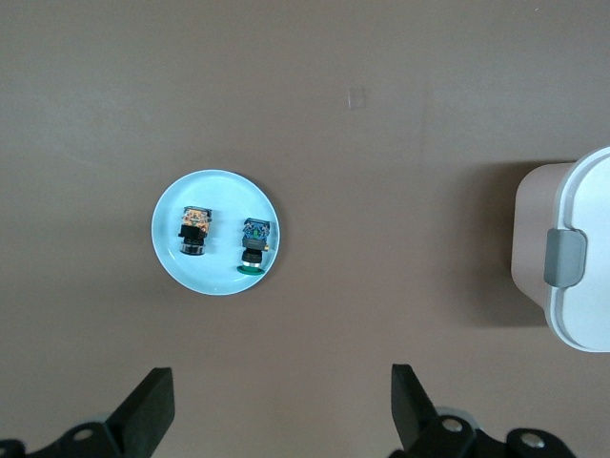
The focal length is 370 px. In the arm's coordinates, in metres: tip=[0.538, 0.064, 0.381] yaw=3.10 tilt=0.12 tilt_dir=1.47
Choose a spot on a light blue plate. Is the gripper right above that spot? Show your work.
Light blue plate: at (233, 199)
Spot straight below the gripper: (302, 220)
Offset right in the picture: about -0.100 m
Offset up in the picture: about 0.032 m
Picture right, in the arm's axes = (cos(yaw), sin(yaw)) = (cos(3.10), sin(3.10)) = (-0.999, 0.042)
Picture up, in the arm's axes = (-sin(yaw), cos(yaw)) = (-0.042, -0.999)
Move = offset right * picture right + offset up * picture up = -0.100 * (-0.999, 0.042) + 0.032 * (-0.042, -0.999) = (0.099, -0.036) m
Goal = tip + move = (0.538, 0.064) + (0.099, -0.036) = (0.637, 0.028) m
Distance to move = sqrt(0.099^2 + (-0.036)^2) = 0.105 m
Lined up (within 0.02 m)? 0.105 >= 0.02, so no
